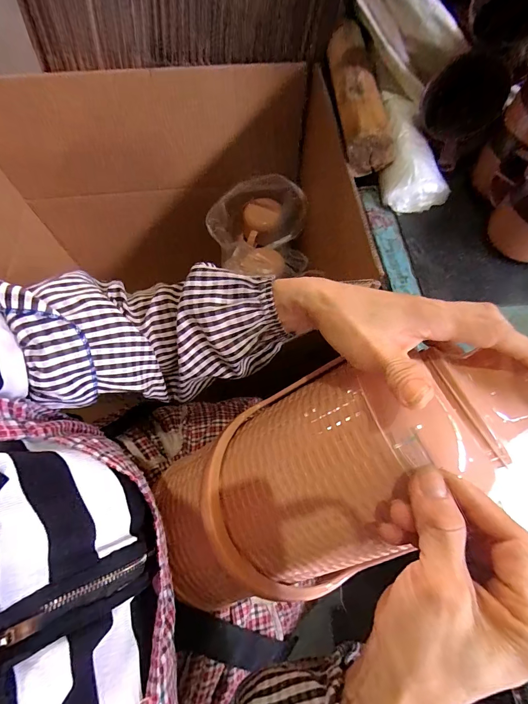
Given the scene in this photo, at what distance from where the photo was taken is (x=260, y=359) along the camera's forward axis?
318mm

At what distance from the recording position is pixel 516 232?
0.438m

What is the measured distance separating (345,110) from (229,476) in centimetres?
55.4

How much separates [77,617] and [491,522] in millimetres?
225

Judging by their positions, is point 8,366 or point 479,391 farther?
point 479,391

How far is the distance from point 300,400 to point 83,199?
839 millimetres

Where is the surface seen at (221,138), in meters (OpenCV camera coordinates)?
(-0.093, -0.467, 0.714)

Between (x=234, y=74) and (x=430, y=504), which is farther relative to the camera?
(x=234, y=74)

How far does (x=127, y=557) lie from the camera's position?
20.1 cm

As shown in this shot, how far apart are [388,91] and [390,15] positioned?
8.6 cm

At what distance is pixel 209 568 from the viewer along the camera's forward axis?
29.5 cm

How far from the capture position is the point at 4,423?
194 millimetres

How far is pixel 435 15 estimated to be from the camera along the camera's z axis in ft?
1.405

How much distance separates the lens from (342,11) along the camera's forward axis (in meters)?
0.590

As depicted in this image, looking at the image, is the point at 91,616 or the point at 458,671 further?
the point at 91,616

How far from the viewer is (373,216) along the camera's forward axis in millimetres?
497

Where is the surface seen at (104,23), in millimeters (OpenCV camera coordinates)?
(-390, -803, 800)

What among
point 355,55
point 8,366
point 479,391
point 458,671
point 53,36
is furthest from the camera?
point 53,36

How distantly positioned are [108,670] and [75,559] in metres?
0.061

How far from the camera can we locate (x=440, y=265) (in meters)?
0.450

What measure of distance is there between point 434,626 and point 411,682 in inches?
1.13

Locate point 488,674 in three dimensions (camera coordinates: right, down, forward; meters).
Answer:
(0.099, 0.143, 0.145)

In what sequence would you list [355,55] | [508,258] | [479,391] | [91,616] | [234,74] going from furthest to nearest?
1. [234,74]
2. [355,55]
3. [508,258]
4. [479,391]
5. [91,616]
